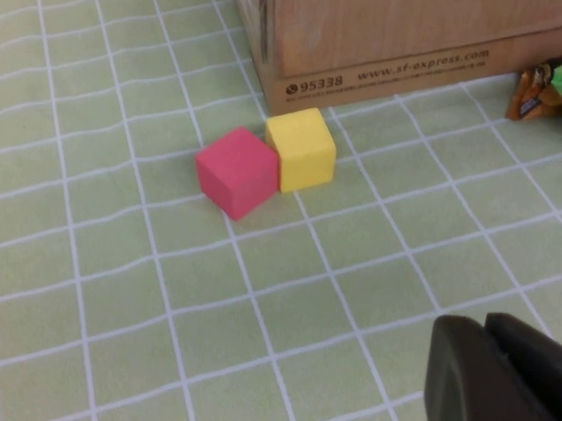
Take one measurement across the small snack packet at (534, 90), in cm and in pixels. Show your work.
Real size ≈ 3.9 cm
Edge pixels: (534, 67), (534, 117)
Apparent size = 117 − 67 = 50 px
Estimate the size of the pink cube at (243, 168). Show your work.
Real size ≈ 5.4 cm
Edge pixels: (207, 195), (270, 149)
Apparent size = √((270 − 207)² + (195 − 149)²) = 78 px
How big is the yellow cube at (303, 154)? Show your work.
Real size ≈ 5.0 cm
Edge pixels: (293, 113), (311, 185)
Apparent size = √((311 − 293)² + (185 − 113)²) = 74 px
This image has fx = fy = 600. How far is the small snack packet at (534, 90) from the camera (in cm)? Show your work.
Depth = focal length × real size / apparent size = 600 × 3.9 / 50 = 46.8 cm
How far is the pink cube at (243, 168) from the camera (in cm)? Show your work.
Depth = focal length × real size / apparent size = 600 × 5.4 / 78 = 41.5 cm
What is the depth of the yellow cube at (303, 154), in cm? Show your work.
Depth = focal length × real size / apparent size = 600 × 5.0 / 74 = 40.5 cm
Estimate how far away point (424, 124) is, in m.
0.449
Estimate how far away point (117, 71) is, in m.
0.503
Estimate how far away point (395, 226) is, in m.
0.393
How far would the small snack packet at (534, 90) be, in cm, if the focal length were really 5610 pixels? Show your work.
Depth = focal length × real size / apparent size = 5610 × 3.9 / 50 = 437.6 cm
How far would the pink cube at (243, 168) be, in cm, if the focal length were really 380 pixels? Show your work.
Depth = focal length × real size / apparent size = 380 × 5.4 / 78 = 26.3 cm
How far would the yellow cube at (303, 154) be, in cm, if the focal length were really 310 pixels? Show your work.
Depth = focal length × real size / apparent size = 310 × 5.0 / 74 = 20.9 cm
